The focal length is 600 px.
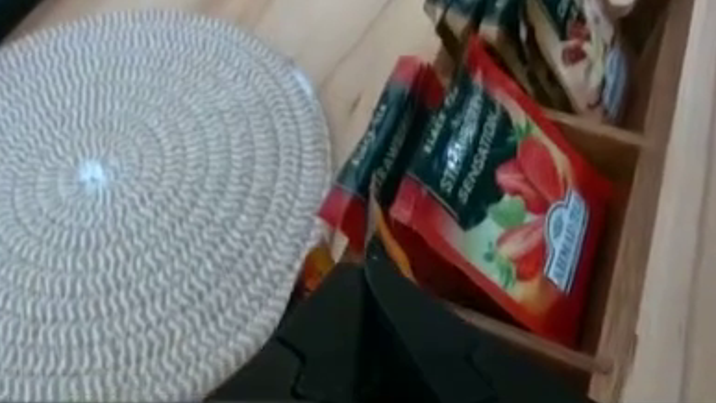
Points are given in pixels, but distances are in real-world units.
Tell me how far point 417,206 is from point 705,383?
12.4cm

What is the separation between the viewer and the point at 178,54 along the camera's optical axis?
10.55 inches

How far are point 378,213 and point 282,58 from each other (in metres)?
0.136

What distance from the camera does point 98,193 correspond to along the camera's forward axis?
229 mm

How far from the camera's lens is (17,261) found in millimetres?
213

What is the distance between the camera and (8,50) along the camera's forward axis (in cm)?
27.0

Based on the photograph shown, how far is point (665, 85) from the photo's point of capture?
20.5 cm

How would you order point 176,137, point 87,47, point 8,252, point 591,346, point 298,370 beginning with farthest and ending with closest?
point 87,47 > point 176,137 > point 8,252 > point 591,346 > point 298,370

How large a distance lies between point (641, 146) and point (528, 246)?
0.054 metres

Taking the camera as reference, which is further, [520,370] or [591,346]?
[591,346]

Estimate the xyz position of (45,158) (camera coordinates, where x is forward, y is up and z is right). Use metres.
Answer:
(0.238, 0.018, -0.130)

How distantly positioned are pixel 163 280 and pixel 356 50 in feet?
0.457

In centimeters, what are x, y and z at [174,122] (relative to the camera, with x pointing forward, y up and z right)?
(24.8, 3.3, -7.8)

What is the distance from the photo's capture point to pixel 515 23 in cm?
20.4

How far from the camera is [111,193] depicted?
0.752ft

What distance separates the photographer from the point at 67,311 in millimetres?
203

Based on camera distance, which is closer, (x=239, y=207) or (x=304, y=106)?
(x=239, y=207)
